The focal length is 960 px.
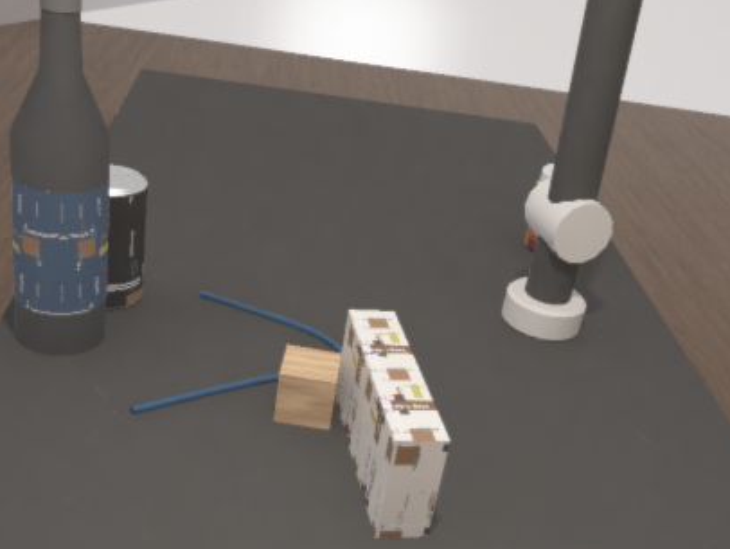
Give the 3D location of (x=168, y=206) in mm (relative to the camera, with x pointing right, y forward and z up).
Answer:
(-231, 1140, 80)

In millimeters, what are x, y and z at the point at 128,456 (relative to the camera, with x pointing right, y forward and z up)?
(-177, 724, -136)

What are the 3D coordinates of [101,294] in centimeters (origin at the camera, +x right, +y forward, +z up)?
(-22.6, 83.4, -1.7)

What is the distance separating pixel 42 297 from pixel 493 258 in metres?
0.545

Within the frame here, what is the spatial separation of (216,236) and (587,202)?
415mm

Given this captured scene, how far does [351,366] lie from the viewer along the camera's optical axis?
776mm

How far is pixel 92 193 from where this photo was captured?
2.556 ft

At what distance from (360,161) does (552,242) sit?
503mm

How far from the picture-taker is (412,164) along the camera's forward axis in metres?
1.400

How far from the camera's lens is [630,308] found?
1081mm

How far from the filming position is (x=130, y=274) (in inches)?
35.42

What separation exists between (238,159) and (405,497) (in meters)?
0.743

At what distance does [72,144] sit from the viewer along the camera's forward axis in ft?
2.464

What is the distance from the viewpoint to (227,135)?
1.388 m

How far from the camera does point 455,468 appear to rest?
2.517ft

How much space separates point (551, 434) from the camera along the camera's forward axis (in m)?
0.831
